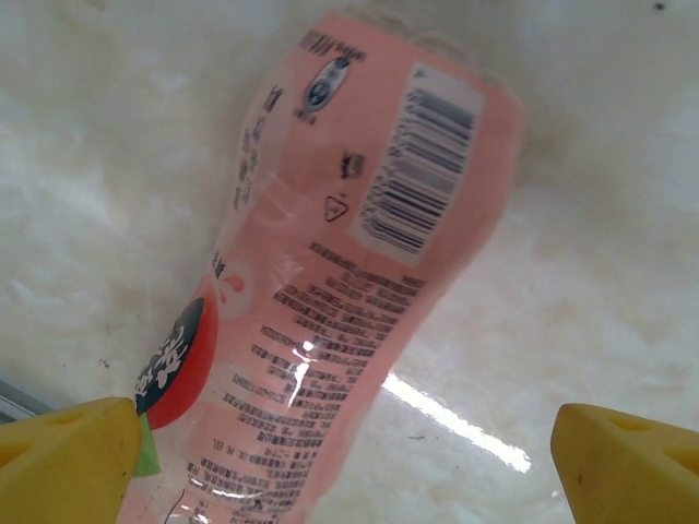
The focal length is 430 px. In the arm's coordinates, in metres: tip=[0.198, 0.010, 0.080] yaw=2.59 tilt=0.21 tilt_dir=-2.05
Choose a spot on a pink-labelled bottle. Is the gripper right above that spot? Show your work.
Pink-labelled bottle: pixel (350, 252)
Going straight down, the gripper lands at: (346, 391)
Gap right in the image ≈ 0.000 m
Gap up in the image ≈ 0.038 m
Image right, in the arm's axes = (cos(yaw), sin(yaw)) = (cos(2.59), sin(2.59)) = (-0.852, 0.524)
Image up, in the arm's axes = (-sin(yaw), cos(yaw)) = (-0.524, -0.852)
Move = gap right * image right + gap up * image up = 0.000 * (-0.852, 0.524) + 0.038 * (-0.524, -0.852) = (-0.020, -0.032) m
New position = tip + move = (0.198, 0.010) + (-0.020, -0.032) = (0.178, -0.022) m
Length of the move = sqrt((-0.020)^2 + (-0.032)^2) = 0.038 m
Lined up (within 0.02 m)? 0.038 >= 0.02, so no
